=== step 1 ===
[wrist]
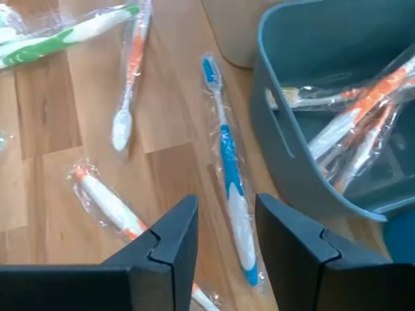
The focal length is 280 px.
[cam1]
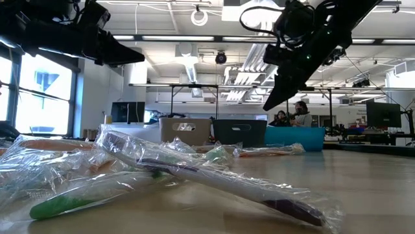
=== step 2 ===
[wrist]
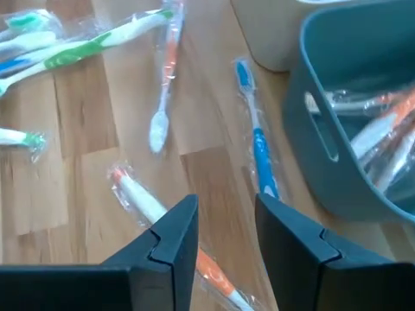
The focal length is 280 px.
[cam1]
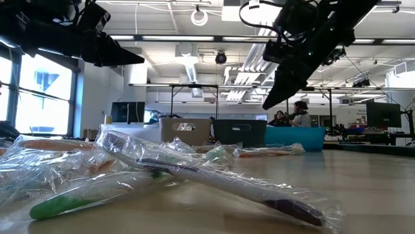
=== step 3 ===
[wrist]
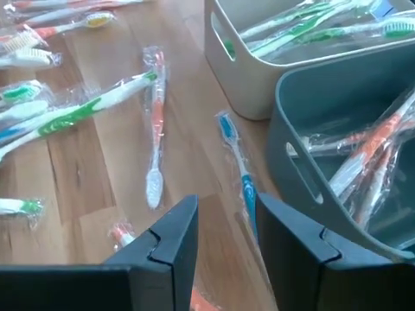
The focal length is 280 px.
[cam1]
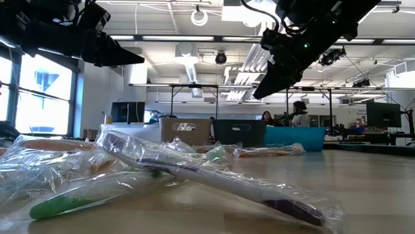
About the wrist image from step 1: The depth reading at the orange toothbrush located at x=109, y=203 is 19.2 centimeters.
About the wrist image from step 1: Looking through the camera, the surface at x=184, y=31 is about 26.6 centimeters away.
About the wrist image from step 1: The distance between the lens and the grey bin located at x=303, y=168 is 15.9 centimeters.
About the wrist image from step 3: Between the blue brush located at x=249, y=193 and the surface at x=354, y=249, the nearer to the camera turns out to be the surface at x=354, y=249.
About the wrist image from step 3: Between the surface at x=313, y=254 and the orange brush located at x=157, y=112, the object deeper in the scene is the orange brush located at x=157, y=112.
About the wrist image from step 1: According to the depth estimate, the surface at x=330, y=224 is 21.3 centimeters from the camera.
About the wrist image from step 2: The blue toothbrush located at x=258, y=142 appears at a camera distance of 22.6 centimeters.
